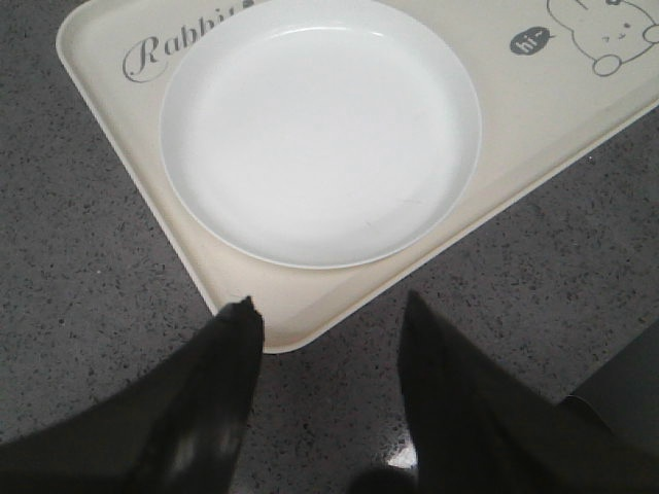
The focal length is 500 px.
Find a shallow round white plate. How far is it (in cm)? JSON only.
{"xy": [321, 118], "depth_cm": 31.3}
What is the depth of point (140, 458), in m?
0.06
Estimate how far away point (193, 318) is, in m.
0.27
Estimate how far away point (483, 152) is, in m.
0.30
